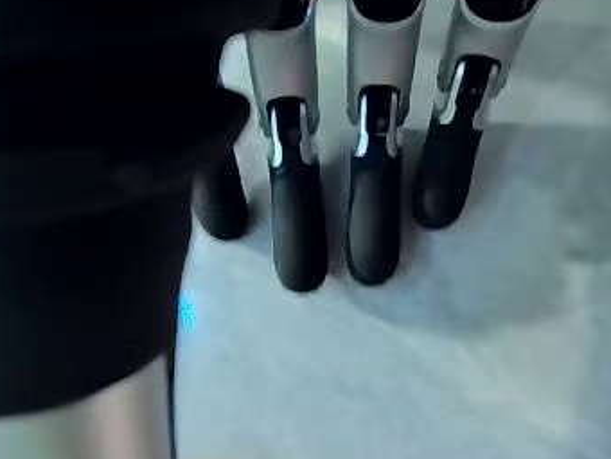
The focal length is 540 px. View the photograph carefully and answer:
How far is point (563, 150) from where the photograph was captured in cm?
14.3

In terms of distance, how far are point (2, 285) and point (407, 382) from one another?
122 millimetres

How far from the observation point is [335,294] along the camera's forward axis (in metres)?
0.15

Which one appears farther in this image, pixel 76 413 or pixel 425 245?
pixel 425 245

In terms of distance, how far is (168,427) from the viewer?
2.65 inches

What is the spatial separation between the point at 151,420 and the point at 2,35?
0.140 feet

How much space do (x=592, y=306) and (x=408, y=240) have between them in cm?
5.1

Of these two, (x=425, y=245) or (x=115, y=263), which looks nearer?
(x=115, y=263)

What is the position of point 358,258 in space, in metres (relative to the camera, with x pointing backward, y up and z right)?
(-0.142, -0.007, 0.014)

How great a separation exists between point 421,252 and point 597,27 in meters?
0.07

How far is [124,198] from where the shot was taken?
52 millimetres

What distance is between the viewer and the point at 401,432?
5.95 inches

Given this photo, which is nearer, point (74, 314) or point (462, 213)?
point (74, 314)

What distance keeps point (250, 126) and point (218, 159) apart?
0.328ft

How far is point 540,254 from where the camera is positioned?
145 mm

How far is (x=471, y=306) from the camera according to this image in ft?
0.48

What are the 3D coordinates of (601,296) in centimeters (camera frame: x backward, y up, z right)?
(-14.2, -1.7, 7.8)

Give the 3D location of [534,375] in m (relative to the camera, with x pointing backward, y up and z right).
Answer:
(-0.145, -0.039, 0.062)

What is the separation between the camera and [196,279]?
0.524 feet

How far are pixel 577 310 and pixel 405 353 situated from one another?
0.05 metres

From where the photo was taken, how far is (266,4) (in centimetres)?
5.7
